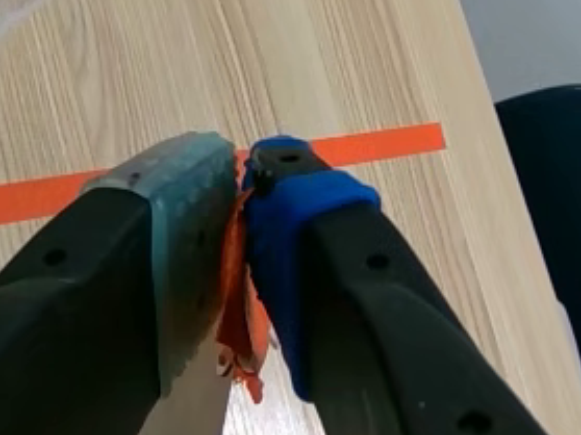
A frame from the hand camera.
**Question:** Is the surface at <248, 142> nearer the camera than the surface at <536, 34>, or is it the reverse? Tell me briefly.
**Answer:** It looks like the surface at <248, 142> is nearer.

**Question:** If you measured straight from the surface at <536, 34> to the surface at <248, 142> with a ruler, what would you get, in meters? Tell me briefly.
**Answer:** Close to 0.89 metres.

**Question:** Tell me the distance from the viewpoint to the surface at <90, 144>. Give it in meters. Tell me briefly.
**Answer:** 0.44 metres, roughly.

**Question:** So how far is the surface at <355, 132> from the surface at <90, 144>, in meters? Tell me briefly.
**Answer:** I get 0.18 metres.

